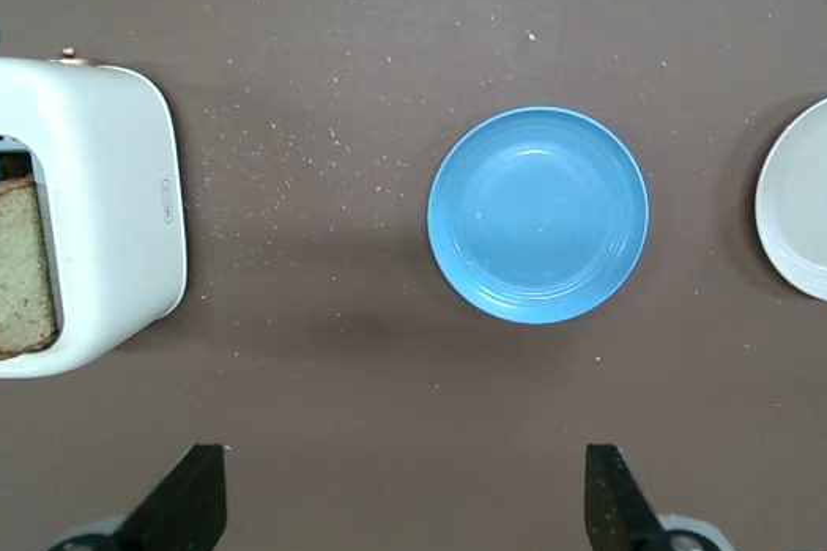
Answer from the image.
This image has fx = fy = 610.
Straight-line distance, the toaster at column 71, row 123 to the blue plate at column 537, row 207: 37.4 cm.
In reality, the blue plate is 19.8 cm wide.
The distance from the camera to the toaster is 40.3 cm.
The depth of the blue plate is 56.3 cm.
